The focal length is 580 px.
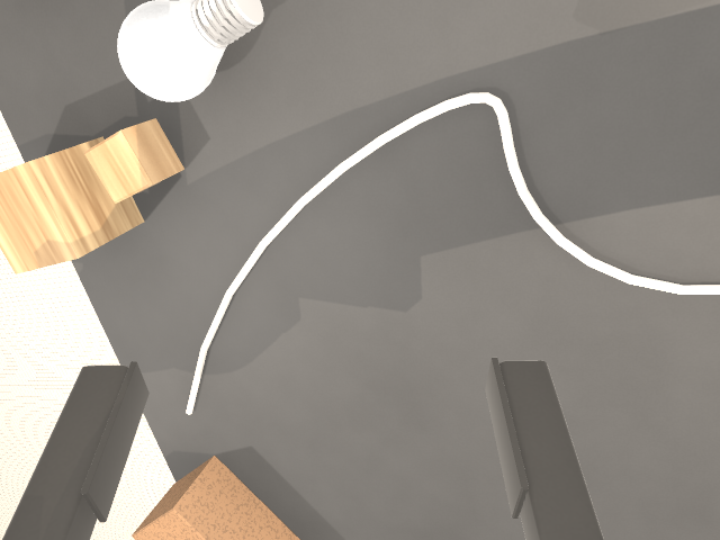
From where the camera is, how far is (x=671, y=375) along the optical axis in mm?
210

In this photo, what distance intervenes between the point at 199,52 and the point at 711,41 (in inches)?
6.08

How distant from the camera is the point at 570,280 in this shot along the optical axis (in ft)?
0.680

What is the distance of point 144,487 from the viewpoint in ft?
5.283

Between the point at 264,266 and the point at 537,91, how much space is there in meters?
0.131

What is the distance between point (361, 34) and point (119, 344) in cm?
20.9

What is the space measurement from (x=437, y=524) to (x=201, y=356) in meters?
0.143

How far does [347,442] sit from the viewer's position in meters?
0.282

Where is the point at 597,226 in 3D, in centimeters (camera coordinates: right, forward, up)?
(8.0, 19.6, 1.5)

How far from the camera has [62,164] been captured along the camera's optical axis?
0.758 ft

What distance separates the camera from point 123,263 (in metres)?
0.281

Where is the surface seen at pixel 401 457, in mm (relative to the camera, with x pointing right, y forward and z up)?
(19, 274, -89)

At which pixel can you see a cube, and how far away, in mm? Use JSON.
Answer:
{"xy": [59, 210], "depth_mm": 226}

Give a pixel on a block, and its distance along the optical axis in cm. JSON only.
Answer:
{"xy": [134, 160], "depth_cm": 22.2}

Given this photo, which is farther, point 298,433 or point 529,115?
point 298,433

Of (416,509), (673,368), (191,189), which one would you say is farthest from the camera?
(416,509)

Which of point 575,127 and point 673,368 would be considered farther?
point 673,368

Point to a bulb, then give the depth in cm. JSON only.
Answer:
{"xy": [181, 43], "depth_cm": 18.8}

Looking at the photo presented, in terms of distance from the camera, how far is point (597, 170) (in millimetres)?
188

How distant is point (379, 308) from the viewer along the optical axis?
0.791ft
